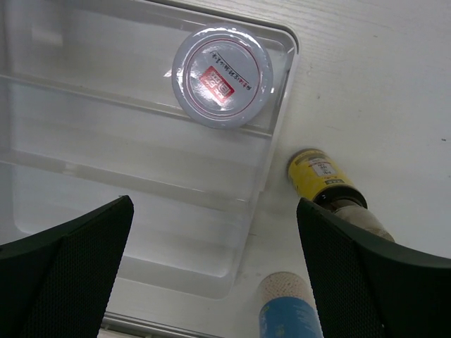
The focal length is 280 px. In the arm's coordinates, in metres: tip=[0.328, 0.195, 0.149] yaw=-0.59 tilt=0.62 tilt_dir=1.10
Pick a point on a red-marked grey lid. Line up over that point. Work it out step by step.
Red-marked grey lid: at (221, 67)
Spot straight below the gripper: (231, 154)
Gap right in the picture ≈ 0.000 m
Gap up in the picture ≈ 0.072 m
Picture right, in the arm's axes = (cos(yaw), sin(yaw)) = (cos(-0.59), sin(-0.59)) = (0.831, -0.556)
Picture up, in the arm's axes = (-sin(yaw), cos(yaw)) = (0.556, 0.831)
Move = gap right · picture right + gap up · picture up = 0.000 · (0.831, -0.556) + 0.072 · (0.556, 0.831) = (0.040, 0.060) m
Target = tip + move = (0.328, 0.195) + (0.040, 0.060) = (0.368, 0.255) m
Distance to move = √(0.040² + 0.060²) = 0.072 m
Lined up before the move (within 0.02 m)? 0.072 ≥ 0.02, so no
